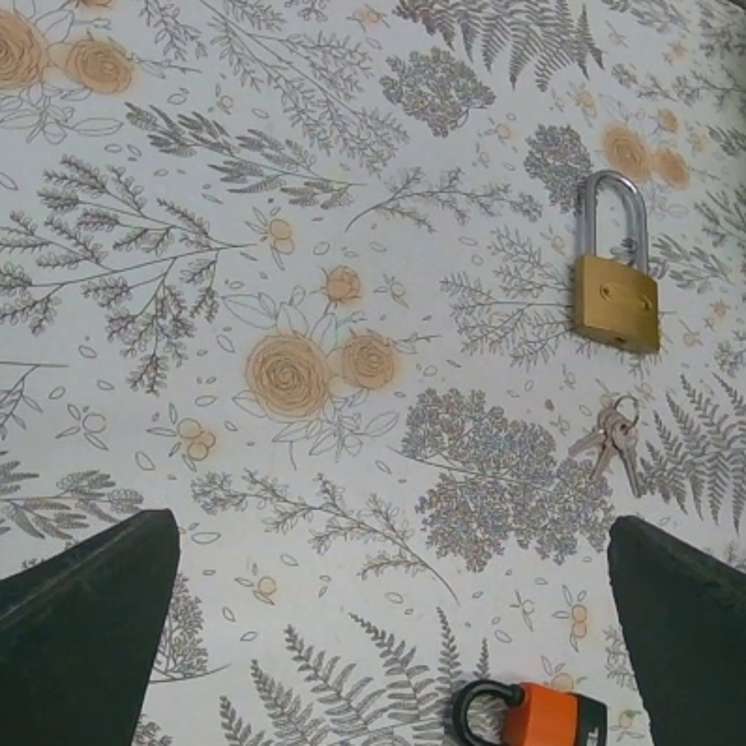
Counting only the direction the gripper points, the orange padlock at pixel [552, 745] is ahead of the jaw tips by 0.022 m.
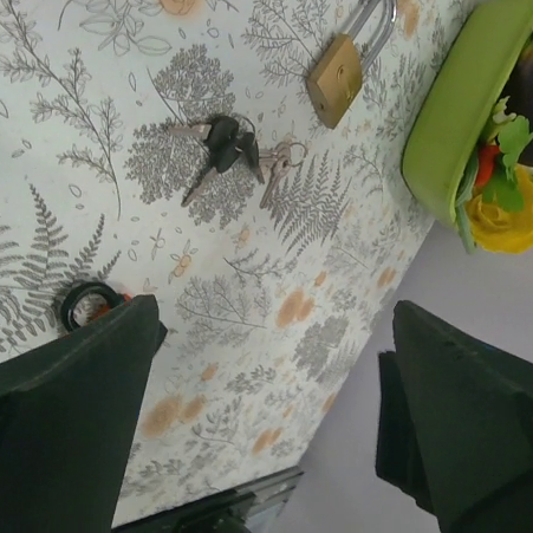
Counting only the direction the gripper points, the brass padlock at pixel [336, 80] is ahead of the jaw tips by 0.233 m.
